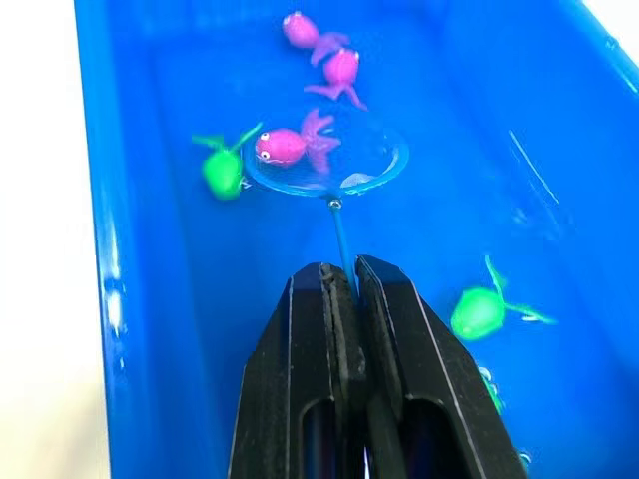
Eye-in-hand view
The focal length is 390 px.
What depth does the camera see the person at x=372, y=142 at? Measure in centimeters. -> I don't see any person in this image.
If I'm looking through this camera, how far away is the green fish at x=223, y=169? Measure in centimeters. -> 16.9 cm
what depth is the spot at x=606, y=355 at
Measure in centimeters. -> 16.8 cm
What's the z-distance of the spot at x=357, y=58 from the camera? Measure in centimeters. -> 20.8 cm
